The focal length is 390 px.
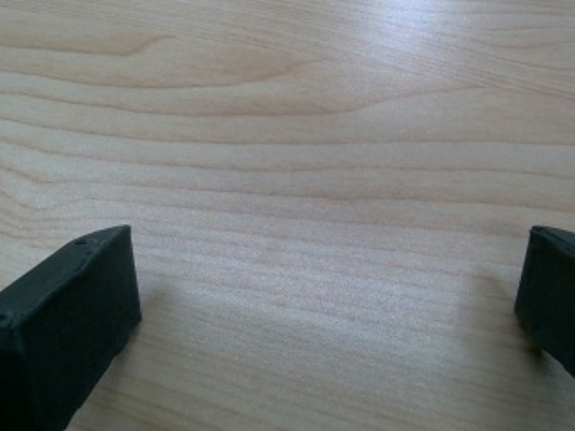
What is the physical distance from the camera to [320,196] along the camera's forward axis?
0.11 meters

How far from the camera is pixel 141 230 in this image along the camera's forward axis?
0.11 metres

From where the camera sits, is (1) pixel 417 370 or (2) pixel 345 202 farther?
(2) pixel 345 202

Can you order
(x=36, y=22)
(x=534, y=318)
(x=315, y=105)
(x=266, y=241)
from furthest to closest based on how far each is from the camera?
(x=36, y=22) → (x=315, y=105) → (x=266, y=241) → (x=534, y=318)

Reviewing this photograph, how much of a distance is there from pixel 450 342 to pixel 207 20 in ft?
0.44

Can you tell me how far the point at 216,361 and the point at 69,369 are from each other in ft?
0.12

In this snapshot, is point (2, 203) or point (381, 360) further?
point (2, 203)

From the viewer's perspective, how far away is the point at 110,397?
8.2 centimetres

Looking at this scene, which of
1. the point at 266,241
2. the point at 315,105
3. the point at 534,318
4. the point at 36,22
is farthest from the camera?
the point at 36,22

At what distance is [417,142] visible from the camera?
0.12 meters

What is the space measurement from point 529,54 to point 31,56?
17.3 cm

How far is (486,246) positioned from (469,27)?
86 mm

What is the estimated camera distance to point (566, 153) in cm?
11.3

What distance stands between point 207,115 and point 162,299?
0.06 m

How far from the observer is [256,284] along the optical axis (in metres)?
0.10

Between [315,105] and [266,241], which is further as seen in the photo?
[315,105]

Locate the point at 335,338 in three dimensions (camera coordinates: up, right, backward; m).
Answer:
(-0.029, 0.011, -0.092)

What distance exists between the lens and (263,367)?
0.09m

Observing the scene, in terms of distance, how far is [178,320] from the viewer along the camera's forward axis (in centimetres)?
9.5

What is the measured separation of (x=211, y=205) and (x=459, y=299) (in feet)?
0.23

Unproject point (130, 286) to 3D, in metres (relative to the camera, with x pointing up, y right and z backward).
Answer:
(-0.014, -0.032, -0.080)

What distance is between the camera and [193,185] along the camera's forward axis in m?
0.11

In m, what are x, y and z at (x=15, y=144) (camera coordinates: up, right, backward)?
(0.022, -0.084, -0.121)
